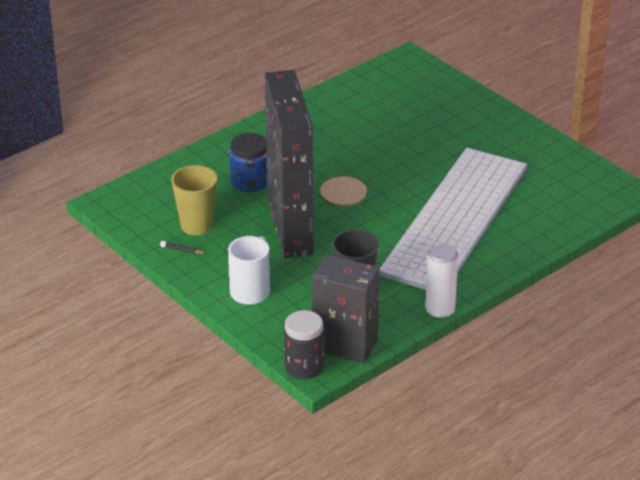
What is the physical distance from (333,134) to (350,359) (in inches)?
27.20

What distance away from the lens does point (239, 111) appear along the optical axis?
5270 mm

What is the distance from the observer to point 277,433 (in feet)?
13.89

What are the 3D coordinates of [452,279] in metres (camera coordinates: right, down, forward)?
(0.235, 0.070, 3.240)

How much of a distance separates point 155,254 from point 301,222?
0.940 feet

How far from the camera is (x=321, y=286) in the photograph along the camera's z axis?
10.247 feet

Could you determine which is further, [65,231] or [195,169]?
[65,231]

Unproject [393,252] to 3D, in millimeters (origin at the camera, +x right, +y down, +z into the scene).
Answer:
(137, 23, 3418)

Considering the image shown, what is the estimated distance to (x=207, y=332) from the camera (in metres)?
4.51

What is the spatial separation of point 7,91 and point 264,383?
3.927ft

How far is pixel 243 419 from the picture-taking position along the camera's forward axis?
427.0 cm

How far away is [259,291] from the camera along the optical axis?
3311 mm

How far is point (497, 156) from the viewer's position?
3.66 metres

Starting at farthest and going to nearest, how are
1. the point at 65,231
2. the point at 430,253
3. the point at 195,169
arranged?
the point at 65,231 → the point at 195,169 → the point at 430,253

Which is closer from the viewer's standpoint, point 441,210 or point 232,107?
point 441,210

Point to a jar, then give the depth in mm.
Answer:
(304, 345), 3107 mm

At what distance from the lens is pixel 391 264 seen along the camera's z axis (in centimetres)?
338.5

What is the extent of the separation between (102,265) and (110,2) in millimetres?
1315
